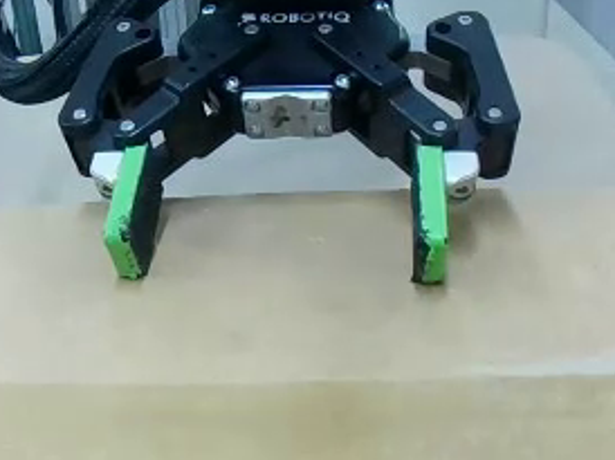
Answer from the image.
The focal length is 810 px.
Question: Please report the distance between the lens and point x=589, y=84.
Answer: 25.2 inches

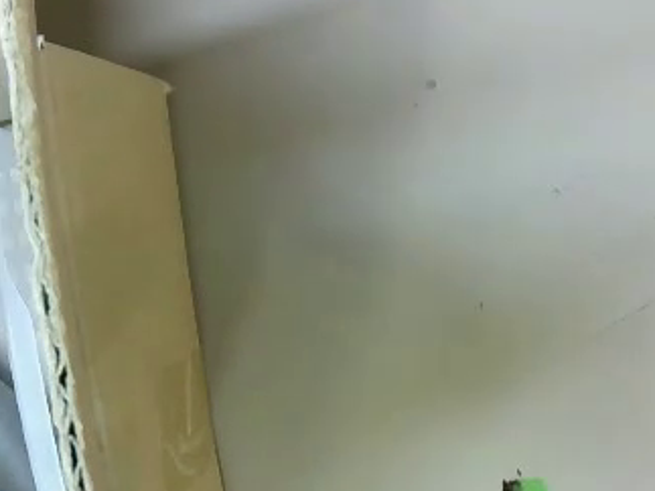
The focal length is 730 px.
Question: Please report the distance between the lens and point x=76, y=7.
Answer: 11.6 inches

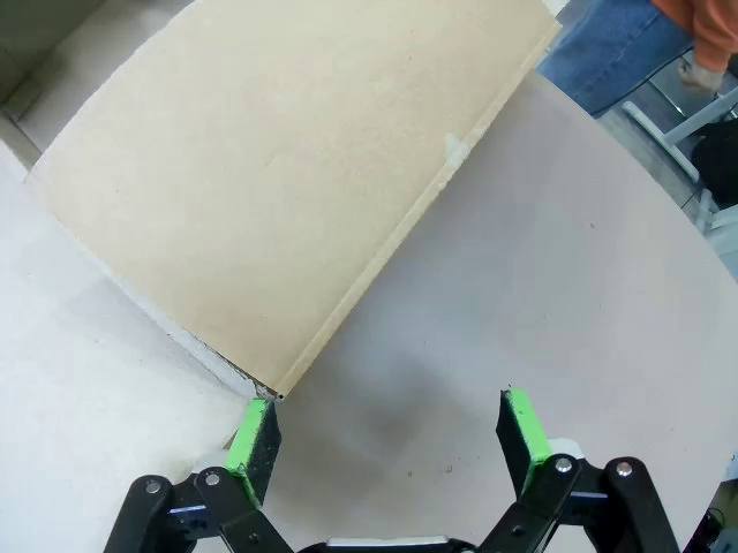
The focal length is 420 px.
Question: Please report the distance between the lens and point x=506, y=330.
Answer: 10.6 inches

